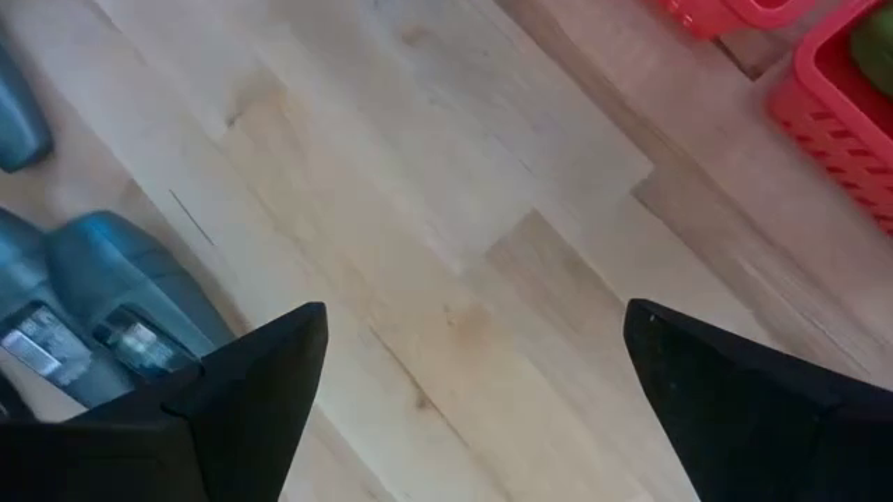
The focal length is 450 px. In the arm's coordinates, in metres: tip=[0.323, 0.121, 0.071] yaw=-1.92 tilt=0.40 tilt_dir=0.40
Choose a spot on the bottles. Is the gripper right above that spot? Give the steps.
Bottles: pixel (119, 314)
Going straight down, the gripper lands at: (524, 282)
Gap right in the picture: about -0.157 m
Gap up in the picture: about -0.013 m
Picture right, in the arm's axes = (cos(yaw), sin(yaw)) = (cos(-1.92), sin(-1.92)) = (-0.342, -0.940)
Picture up, in the arm's axes = (-sin(yaw), cos(yaw)) = (0.940, -0.342)
Move = gap right * picture right + gap up * picture up = -0.157 * (-0.342, -0.940) + (-0.013) * (0.940, -0.342) = (0.041, 0.152) m
New position = tip + move = (0.323, 0.121) + (0.041, 0.152) = (0.364, 0.273) m
Length of the move = sqrt(0.041^2 + 0.152^2) = 0.157 m
Lined up (within 0.02 m)? 0.157 >= 0.02, so no
